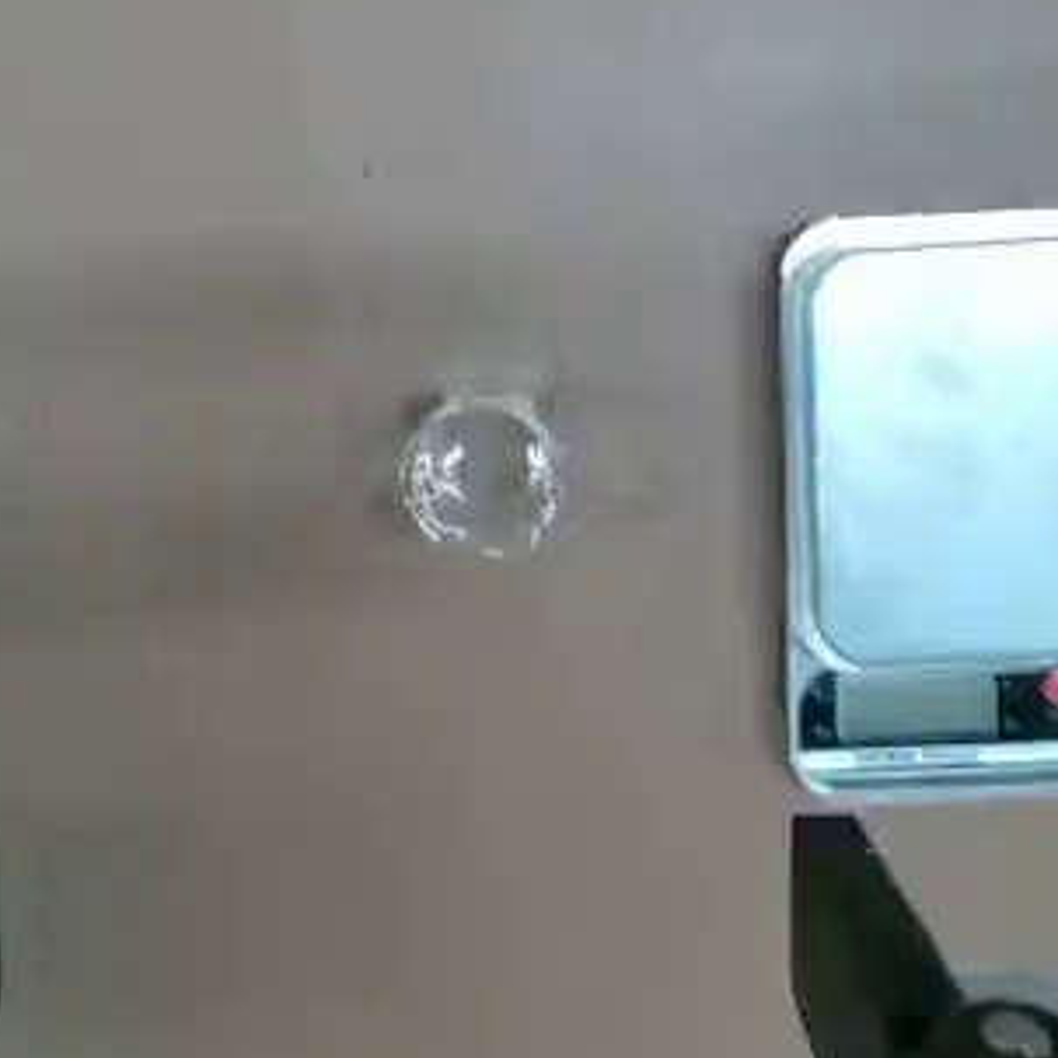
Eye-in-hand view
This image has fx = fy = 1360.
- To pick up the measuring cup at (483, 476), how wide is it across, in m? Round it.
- 0.06 metres
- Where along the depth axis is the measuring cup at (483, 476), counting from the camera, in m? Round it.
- 0.48 metres
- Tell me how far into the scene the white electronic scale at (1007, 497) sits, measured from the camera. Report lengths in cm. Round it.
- 44 centimetres
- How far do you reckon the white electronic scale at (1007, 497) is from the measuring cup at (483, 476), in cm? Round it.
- 18 centimetres
